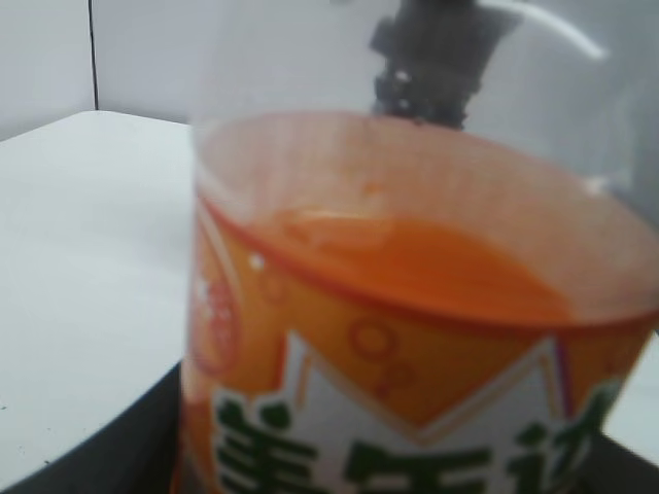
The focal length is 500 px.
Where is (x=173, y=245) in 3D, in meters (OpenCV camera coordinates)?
(-0.116, 0.011, 0.376)

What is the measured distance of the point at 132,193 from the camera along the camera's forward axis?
0.446 meters

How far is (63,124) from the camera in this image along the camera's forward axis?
59.2 centimetres

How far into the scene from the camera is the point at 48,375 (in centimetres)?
24.8

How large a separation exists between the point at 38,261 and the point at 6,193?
0.391ft

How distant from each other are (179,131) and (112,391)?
0.427m

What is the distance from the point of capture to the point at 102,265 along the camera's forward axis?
0.341 metres

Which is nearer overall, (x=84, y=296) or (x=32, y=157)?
(x=84, y=296)

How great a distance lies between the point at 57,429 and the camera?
221mm

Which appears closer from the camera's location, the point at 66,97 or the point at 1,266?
the point at 1,266

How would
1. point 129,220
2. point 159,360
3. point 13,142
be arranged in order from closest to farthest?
point 159,360
point 129,220
point 13,142

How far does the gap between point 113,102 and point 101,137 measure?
132 mm

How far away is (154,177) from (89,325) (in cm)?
22.9

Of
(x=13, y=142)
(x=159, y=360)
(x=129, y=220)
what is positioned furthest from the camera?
(x=13, y=142)

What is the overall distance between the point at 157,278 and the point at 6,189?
0.613ft

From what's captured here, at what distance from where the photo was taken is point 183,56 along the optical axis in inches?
24.96

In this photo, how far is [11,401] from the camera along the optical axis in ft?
0.755

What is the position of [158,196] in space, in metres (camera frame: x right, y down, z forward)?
(-0.152, -0.030, 0.450)

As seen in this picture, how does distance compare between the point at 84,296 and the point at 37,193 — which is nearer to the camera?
the point at 84,296

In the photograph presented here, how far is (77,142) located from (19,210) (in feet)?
0.562

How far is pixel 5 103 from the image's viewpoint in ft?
1.798

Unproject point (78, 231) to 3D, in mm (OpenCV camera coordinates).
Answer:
(-185, 1, 377)

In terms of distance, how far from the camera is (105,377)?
0.827 ft
